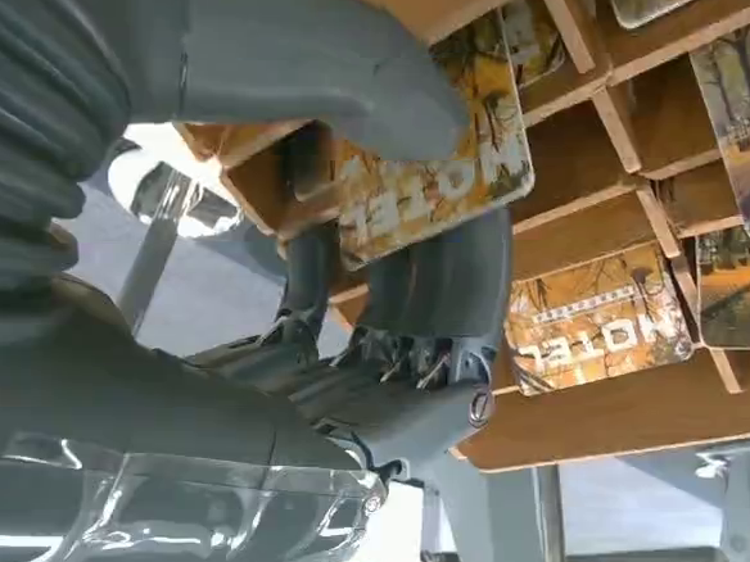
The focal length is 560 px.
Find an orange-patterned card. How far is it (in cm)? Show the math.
Pixel: (597, 322)
Edge pixels: (580, 266), (609, 376)
Size in pixels = sqrt((609 - 580)^2 + (376 - 266)^2) = 114 px
True size: about 3.5 cm
Depth = focal length * true size / size in pixels = 560 * 3.5 / 114 = 17.2 cm
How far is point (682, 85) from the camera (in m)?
0.141
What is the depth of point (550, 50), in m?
0.132
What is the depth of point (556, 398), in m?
0.210
